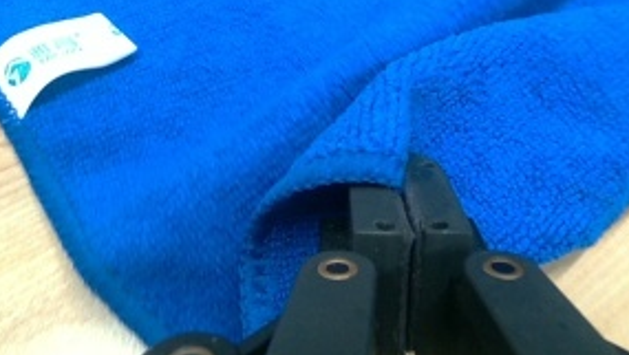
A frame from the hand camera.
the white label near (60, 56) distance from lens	13 centimeters
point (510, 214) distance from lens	10 centimeters
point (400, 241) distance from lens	8 centimeters
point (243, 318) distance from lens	9 centimeters
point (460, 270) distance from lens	7 centimeters
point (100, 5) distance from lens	14 centimeters
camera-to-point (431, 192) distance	8 centimeters
